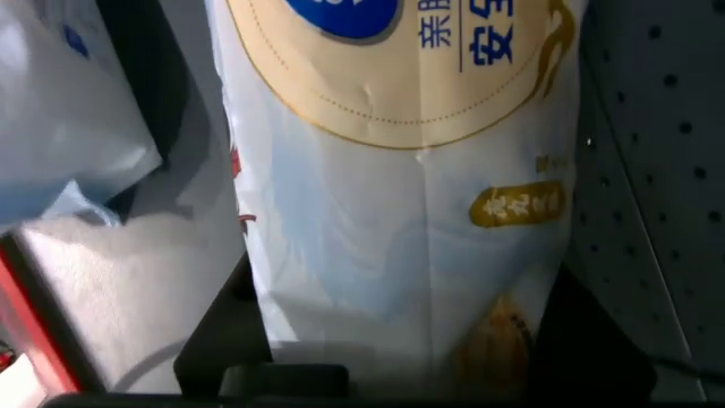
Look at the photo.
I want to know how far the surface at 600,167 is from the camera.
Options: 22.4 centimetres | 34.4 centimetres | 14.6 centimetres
22.4 centimetres

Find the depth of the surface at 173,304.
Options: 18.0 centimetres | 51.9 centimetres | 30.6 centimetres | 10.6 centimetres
18.0 centimetres

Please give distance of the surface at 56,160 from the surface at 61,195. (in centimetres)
1.8 centimetres.

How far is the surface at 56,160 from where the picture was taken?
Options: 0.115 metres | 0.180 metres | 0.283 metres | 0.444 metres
0.115 metres

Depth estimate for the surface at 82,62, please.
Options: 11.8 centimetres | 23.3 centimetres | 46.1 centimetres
11.8 centimetres

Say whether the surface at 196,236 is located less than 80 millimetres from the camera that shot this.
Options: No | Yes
No

